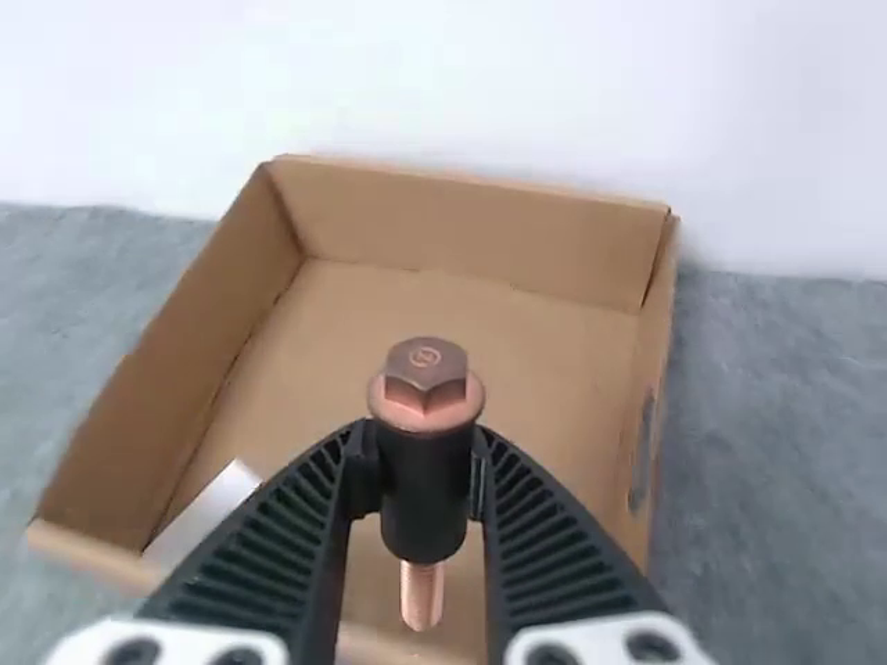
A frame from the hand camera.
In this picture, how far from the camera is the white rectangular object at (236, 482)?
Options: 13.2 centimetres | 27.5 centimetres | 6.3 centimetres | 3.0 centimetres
27.5 centimetres
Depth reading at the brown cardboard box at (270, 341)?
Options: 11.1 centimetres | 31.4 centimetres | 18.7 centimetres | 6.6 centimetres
31.4 centimetres
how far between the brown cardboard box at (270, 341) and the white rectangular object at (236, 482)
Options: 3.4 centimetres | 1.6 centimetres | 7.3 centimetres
7.3 centimetres
